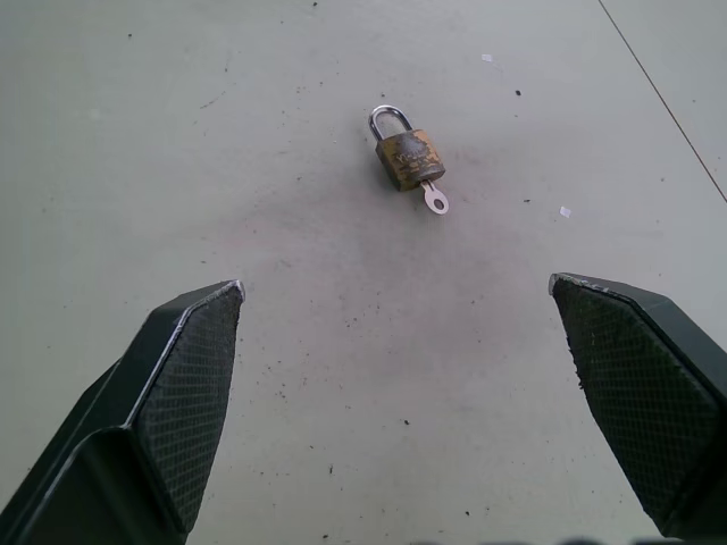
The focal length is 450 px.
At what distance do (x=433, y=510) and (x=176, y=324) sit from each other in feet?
0.39

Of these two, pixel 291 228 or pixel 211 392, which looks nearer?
pixel 211 392

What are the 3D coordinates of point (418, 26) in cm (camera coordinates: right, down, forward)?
(3.3, -13.3, 24.1)

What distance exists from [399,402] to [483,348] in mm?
41

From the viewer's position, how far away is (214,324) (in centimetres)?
8.4

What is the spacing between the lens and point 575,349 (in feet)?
0.31

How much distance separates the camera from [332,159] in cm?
20.2

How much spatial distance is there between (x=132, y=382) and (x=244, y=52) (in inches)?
7.77

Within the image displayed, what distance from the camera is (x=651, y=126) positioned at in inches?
9.86

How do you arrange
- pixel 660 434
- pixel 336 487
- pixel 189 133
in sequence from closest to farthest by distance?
pixel 660 434 < pixel 336 487 < pixel 189 133

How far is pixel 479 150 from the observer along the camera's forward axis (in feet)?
0.71

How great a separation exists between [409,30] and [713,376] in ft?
0.76

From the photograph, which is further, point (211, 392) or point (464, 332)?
point (464, 332)

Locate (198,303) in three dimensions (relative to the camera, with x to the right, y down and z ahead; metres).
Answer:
(-0.028, 0.006, 0.079)

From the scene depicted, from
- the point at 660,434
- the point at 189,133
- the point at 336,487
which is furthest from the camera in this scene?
the point at 189,133

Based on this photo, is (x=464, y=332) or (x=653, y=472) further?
(x=464, y=332)

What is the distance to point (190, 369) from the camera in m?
0.07

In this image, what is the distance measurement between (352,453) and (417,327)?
54mm

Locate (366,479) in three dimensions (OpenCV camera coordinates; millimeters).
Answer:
(3, 70, 150)

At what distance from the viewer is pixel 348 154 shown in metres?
0.20

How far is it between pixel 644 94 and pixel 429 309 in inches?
7.83

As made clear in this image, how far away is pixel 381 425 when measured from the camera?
16.0 centimetres

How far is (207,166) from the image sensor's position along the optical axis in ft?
0.62
